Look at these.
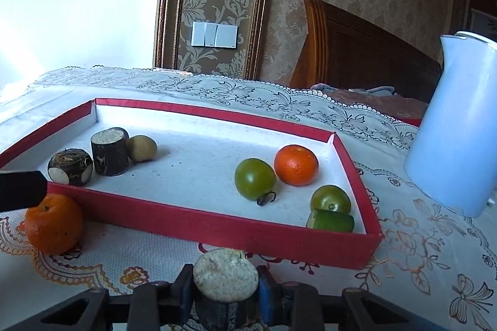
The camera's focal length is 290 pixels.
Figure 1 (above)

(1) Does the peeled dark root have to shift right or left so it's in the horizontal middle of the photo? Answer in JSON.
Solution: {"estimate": "right"}
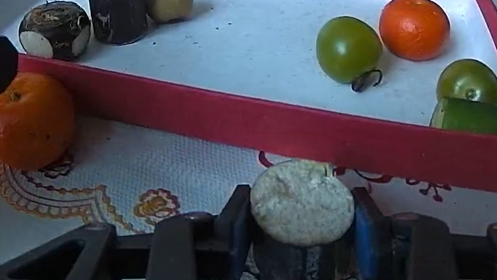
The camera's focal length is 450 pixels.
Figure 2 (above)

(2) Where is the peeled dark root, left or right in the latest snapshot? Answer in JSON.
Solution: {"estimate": "left"}
